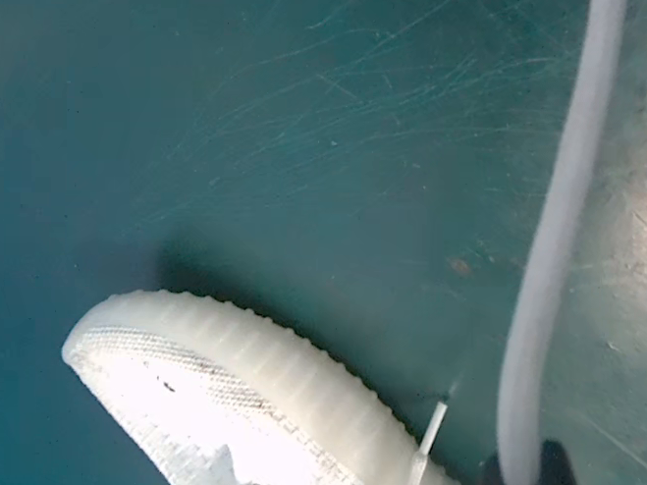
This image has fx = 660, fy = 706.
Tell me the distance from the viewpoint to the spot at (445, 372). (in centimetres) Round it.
25 centimetres.
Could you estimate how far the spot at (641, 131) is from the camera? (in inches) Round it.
6 inches.
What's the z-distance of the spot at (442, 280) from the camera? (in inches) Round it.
8 inches.
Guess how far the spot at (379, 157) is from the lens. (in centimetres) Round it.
19 centimetres.
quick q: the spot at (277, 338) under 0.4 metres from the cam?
Yes.
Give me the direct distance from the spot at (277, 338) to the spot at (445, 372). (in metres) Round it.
0.06 metres.
